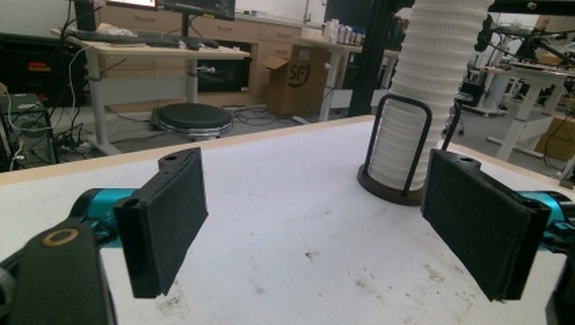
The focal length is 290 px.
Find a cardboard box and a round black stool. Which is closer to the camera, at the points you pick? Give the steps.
Cardboard box: at (299, 75), depth ≈ 260.8 cm
Round black stool: at (200, 121), depth ≈ 117.4 cm
Depths: 117.4 < 260.8
Closer: round black stool
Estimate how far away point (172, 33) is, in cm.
220.6
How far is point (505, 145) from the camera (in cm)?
239.1
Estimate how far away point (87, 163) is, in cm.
35.6
